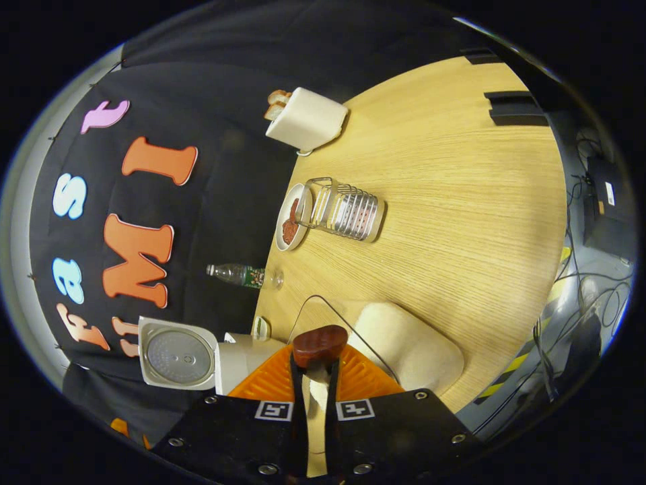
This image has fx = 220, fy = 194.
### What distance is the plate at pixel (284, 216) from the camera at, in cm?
62.8 centimeters

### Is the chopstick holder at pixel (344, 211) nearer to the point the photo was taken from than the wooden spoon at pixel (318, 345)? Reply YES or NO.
NO

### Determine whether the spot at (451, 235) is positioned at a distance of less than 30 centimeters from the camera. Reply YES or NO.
YES

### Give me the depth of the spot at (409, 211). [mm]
259 millimeters

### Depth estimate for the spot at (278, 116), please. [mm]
378 millimeters

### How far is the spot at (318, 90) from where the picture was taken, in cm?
65.6 centimeters

